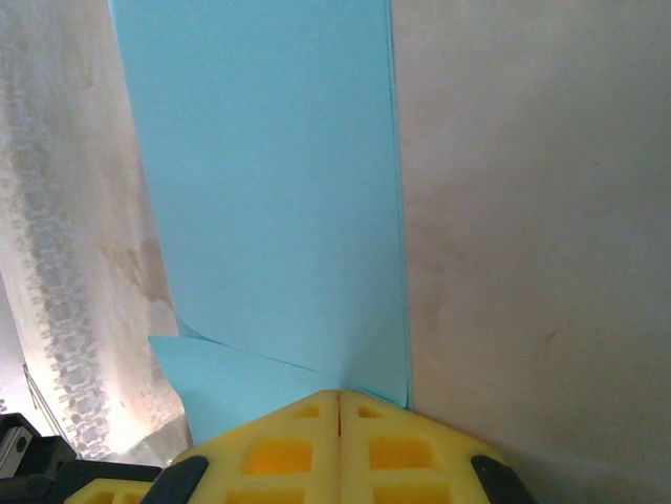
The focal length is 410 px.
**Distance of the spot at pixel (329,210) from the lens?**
8.1 cm

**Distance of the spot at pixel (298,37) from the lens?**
7.6 cm

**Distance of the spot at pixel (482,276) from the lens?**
6.3 cm

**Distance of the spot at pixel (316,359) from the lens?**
9.6 cm

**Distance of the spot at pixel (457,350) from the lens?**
6.9 cm

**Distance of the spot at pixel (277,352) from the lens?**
10.8 cm

